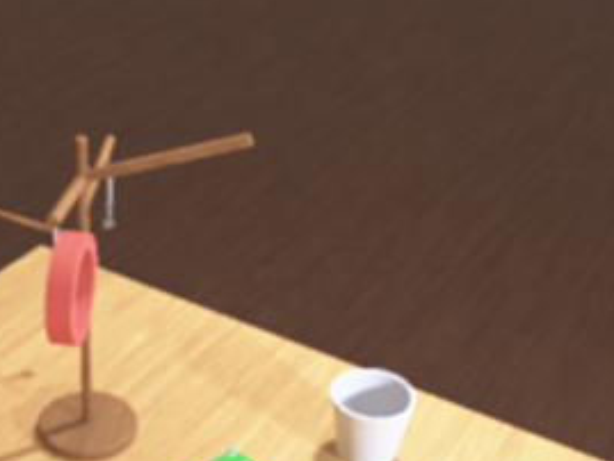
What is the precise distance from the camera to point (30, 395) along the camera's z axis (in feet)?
4.352

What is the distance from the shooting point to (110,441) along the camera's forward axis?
4.102ft

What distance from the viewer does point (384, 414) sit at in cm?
130.5

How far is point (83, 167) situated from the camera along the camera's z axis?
1.119m

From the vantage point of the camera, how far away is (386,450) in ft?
4.127
